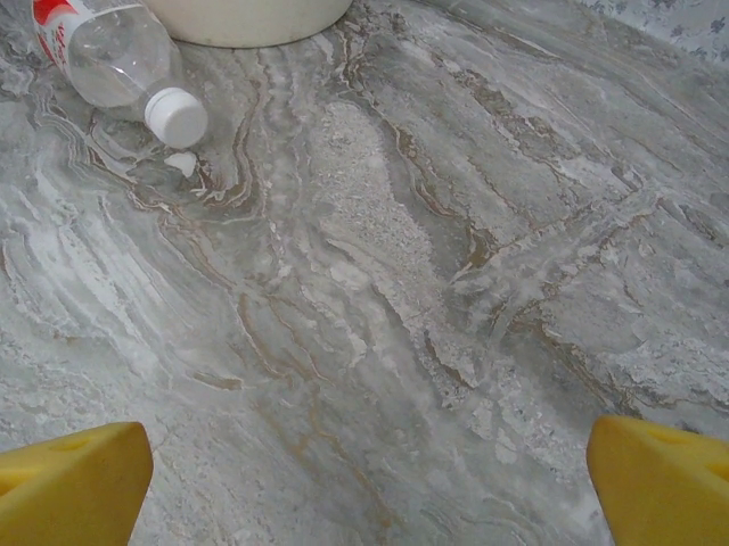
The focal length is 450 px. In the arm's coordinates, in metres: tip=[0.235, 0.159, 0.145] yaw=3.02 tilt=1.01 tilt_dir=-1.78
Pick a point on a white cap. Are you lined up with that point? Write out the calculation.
White cap: pixel (175, 116)
Going straight down, the gripper lands at: (335, 500)
Error right in the image: about -0.097 m
Error up in the image: about 0.190 m
Image right, in the arm's axes = (cos(yaw), sin(yaw)) = (cos(3.02), sin(3.02)) = (-0.993, 0.121)
Image up, in the arm's axes = (-sin(yaw), cos(yaw)) = (-0.121, -0.993)
Move = error right * image right + error up * image up = -0.097 * (-0.993, 0.121) + 0.190 * (-0.121, -0.993) = (0.073, -0.200) m
New position = tip + move = (0.235, 0.159) + (0.073, -0.200) = (0.308, -0.041) m
Distance to move = sqrt(0.073^2 + (-0.200)^2) = 0.213 m
Lined up (within 0.02 m)? 0.213 >= 0.02, so no
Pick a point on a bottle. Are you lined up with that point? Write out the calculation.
Bottle: pixel (109, 46)
Going straight down, the gripper lands at: (335, 500)
Error right in the image: about -0.140 m
Error up in the image: about 0.232 m
Image right, in the arm's axes = (cos(yaw), sin(yaw)) = (cos(3.02), sin(3.02)) = (-0.993, 0.121)
Image up, in the arm's axes = (-sin(yaw), cos(yaw)) = (-0.121, -0.993)
Move = error right * image right + error up * image up = -0.140 * (-0.993, 0.121) + 0.232 * (-0.121, -0.993) = (0.111, -0.247) m
New position = tip + move = (0.235, 0.159) + (0.111, -0.247) = (0.346, -0.088) m
Distance to move = sqrt(0.111^2 + (-0.247)^2) = 0.271 m
Lined up (within 0.02 m)? 0.271 >= 0.02, so no
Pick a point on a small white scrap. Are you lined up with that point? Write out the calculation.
Small white scrap: pixel (186, 162)
Going straight down, the gripper lands at: (335, 500)
Error right in the image: about -0.102 m
Error up in the image: about 0.196 m
Image right, in the arm's axes = (cos(yaw), sin(yaw)) = (cos(3.02), sin(3.02)) = (-0.993, 0.121)
Image up, in the arm's axes = (-sin(yaw), cos(yaw)) = (-0.121, -0.993)
Move = error right * image right + error up * image up = -0.102 * (-0.993, 0.121) + 0.196 * (-0.121, -0.993) = (0.078, -0.207) m
New position = tip + move = (0.235, 0.159) + (0.078, -0.207) = (0.313, -0.048) m
Distance to move = sqrt(0.078^2 + (-0.207)^2) = 0.221 m
Lined up (within 0.02 m)? 0.221 >= 0.02, so no
